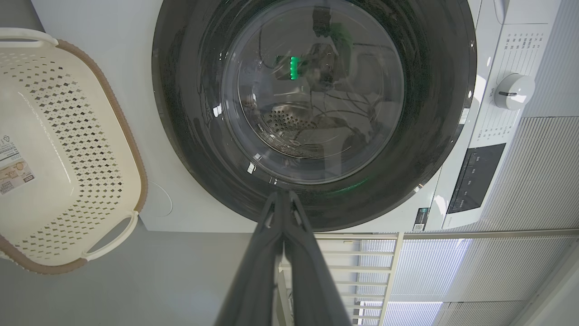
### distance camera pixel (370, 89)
13.2 inches from the camera.

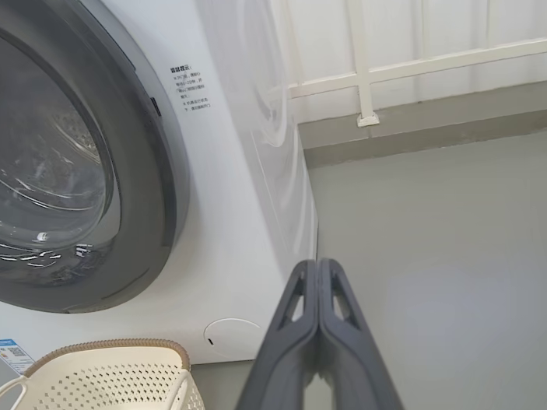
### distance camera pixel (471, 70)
44.9 inches from the camera.

